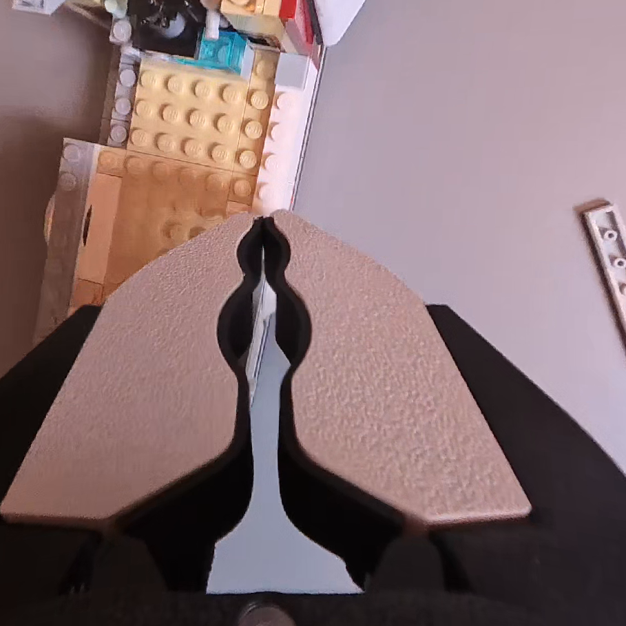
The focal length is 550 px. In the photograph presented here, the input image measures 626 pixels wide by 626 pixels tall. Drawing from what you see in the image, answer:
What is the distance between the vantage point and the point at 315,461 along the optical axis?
0.239 ft

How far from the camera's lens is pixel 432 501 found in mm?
70

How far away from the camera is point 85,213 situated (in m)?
0.15

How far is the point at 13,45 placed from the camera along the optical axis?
0.17 metres

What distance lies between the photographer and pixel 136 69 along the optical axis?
0.15 meters

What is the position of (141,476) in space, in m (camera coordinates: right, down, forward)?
(-0.021, 0.019, 0.069)

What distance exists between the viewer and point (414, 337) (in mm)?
92

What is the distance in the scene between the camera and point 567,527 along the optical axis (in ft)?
0.23

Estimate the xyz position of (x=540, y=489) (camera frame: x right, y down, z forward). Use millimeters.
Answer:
(27, 21, 72)

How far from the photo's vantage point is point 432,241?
0.542ft

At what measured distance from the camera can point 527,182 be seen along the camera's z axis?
15.9 centimetres
